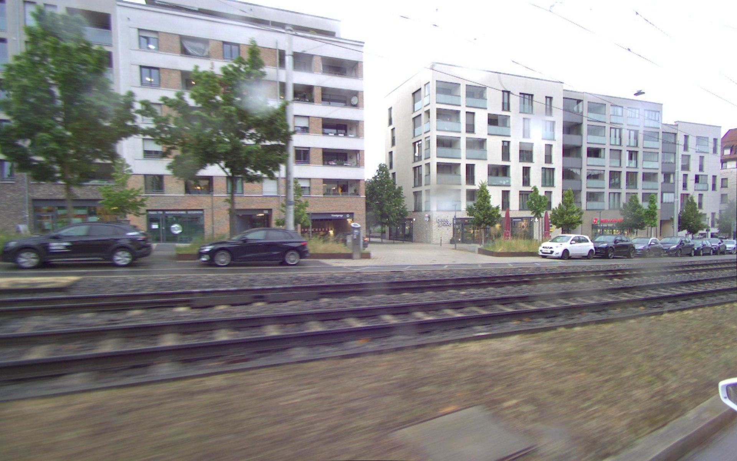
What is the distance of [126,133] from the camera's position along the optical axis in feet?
50.7

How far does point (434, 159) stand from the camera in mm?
42063

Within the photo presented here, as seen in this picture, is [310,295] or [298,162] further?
[298,162]

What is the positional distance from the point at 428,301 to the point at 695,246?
1502 inches

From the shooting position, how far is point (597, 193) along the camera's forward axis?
52.8 m

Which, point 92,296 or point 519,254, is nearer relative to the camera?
point 92,296

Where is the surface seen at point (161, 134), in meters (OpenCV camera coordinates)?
(-8.93, -4.05, 16.09)

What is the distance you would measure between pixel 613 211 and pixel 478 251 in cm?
3789

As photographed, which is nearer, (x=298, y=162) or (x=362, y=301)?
(x=362, y=301)

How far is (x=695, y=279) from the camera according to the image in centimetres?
1243

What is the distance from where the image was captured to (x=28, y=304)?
685 centimetres

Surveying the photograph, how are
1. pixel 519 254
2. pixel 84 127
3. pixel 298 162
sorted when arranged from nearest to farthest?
pixel 84 127 < pixel 519 254 < pixel 298 162

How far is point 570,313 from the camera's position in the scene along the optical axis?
20.6 ft

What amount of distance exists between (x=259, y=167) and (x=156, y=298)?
33.7 ft

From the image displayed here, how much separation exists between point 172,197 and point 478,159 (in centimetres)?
3235

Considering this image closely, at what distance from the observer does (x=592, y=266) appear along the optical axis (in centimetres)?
1647

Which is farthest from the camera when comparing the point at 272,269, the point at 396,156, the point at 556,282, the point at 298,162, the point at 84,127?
the point at 396,156

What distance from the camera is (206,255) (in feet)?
46.4

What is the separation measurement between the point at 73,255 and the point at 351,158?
98.9 feet

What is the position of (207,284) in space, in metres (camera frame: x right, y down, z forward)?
(-4.00, 1.20, 9.25)

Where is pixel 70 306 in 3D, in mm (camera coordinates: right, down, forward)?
(-4699, 1102, 5901)

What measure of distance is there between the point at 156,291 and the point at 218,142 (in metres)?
7.88

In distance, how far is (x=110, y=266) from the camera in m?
13.3
